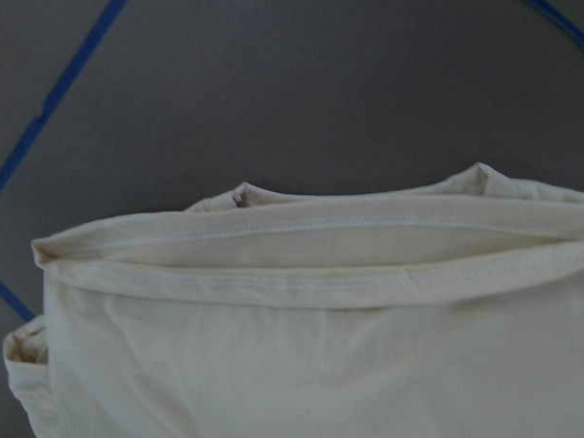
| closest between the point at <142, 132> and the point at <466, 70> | point at <466, 70> |
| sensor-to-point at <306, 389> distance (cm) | 30.3 |
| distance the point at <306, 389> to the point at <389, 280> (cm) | 9.5 |
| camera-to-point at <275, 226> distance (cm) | 29.4 |
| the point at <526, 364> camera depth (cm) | 27.5 |
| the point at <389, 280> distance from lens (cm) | 28.2 |
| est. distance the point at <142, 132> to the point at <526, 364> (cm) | 29.2 |
